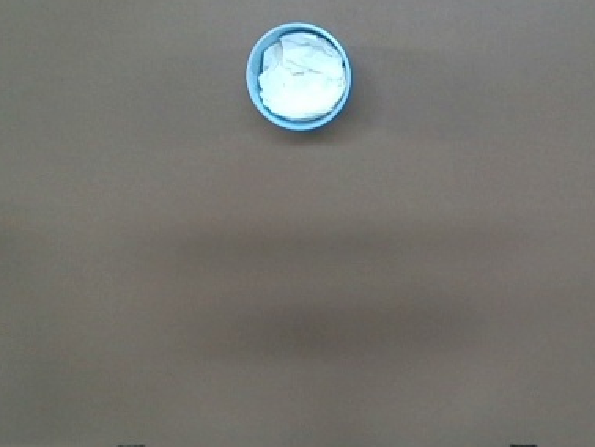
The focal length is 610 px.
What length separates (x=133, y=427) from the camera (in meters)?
0.670

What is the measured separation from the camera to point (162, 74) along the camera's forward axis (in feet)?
1.892

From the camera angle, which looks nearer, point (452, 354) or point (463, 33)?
point (463, 33)

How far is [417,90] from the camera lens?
55.5 cm

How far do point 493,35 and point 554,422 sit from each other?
1.325ft

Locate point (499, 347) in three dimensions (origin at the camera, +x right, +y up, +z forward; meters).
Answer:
(0.208, -0.127, 0.606)

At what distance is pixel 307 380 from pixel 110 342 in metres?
0.205

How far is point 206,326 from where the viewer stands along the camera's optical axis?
2.075 feet

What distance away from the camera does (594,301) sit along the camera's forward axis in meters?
0.584

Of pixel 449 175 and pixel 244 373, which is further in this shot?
pixel 244 373

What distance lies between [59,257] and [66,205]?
54 millimetres

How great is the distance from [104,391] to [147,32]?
36.6 centimetres

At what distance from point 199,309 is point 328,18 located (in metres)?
0.309

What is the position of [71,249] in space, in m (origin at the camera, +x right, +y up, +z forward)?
(-0.220, -0.026, 0.627)

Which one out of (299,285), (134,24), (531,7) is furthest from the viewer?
(299,285)

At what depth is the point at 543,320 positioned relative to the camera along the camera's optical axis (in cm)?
59.4

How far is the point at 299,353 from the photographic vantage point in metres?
0.629

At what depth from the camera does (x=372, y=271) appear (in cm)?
60.1

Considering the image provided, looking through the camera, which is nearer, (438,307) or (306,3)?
(306,3)

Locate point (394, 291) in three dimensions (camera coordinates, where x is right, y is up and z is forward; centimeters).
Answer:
(9.7, -6.8, 60.3)

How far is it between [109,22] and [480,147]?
357 mm

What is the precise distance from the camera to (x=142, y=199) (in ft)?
1.992

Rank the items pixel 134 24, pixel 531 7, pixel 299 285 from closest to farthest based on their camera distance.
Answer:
pixel 531 7 < pixel 134 24 < pixel 299 285
